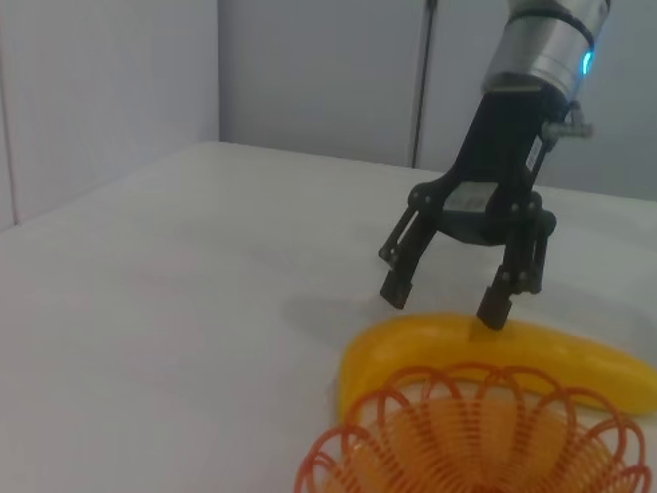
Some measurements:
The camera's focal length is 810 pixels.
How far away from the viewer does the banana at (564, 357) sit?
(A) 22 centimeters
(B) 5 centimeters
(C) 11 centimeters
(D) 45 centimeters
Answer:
D
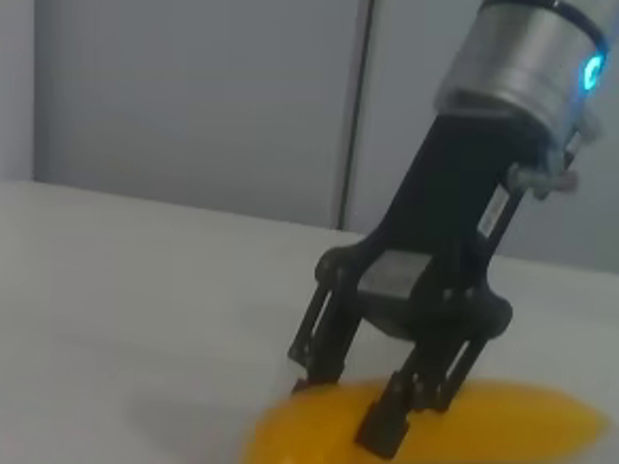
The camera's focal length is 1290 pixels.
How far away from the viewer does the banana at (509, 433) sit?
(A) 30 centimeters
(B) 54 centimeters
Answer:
B
